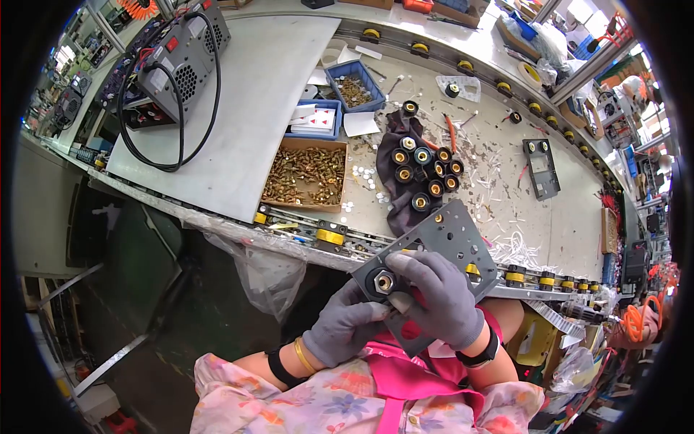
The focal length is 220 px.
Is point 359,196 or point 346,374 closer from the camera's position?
point 346,374

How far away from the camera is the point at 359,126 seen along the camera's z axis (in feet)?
1.53

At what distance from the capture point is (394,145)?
0.46 metres

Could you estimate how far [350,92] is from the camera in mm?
475

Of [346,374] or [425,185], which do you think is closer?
[346,374]

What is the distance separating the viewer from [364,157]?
1.521 feet

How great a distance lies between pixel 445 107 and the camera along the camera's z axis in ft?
1.64

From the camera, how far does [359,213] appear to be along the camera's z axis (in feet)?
1.44

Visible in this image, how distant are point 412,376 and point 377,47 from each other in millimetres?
736

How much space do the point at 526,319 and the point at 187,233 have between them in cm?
140.0

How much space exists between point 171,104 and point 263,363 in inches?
19.46

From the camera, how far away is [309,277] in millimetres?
538

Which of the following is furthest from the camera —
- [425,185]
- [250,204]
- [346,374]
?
[425,185]

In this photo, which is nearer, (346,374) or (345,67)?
(346,374)

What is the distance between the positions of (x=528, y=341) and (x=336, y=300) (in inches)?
25.55

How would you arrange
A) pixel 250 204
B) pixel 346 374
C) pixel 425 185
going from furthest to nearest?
pixel 425 185 > pixel 250 204 > pixel 346 374

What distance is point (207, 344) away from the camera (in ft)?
2.71

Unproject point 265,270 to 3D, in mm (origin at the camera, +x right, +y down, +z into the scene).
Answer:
(-210, 147, 517)

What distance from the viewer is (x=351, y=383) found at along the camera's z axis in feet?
0.67

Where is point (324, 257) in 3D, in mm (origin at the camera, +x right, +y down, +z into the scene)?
(-38, 69, 339)

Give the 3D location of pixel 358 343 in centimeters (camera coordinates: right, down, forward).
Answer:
(1.2, 16.4, 24.4)

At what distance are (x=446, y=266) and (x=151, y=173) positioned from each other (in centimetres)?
57.9

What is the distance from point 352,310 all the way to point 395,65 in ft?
1.98
